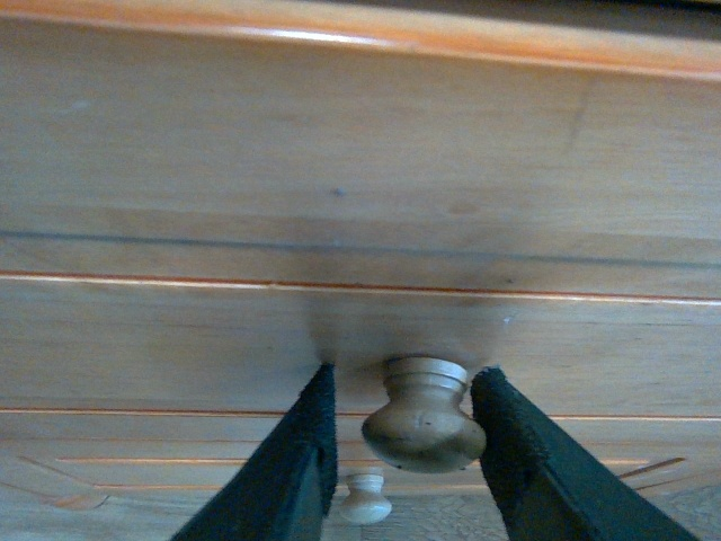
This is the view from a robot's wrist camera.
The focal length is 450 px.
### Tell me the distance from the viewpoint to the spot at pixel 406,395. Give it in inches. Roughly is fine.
3

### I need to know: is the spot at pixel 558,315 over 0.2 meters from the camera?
No

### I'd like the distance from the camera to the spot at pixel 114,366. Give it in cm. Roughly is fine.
9

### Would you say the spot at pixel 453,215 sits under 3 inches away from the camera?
Yes

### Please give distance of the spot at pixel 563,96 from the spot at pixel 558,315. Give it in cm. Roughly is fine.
4

